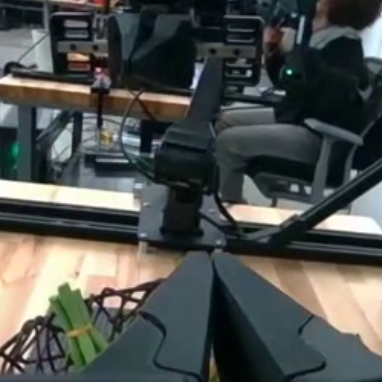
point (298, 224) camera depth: 28 in
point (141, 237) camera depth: 27 in
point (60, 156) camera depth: 103 in
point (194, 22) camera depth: 17 in
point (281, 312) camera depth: 3 in
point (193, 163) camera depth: 26 in
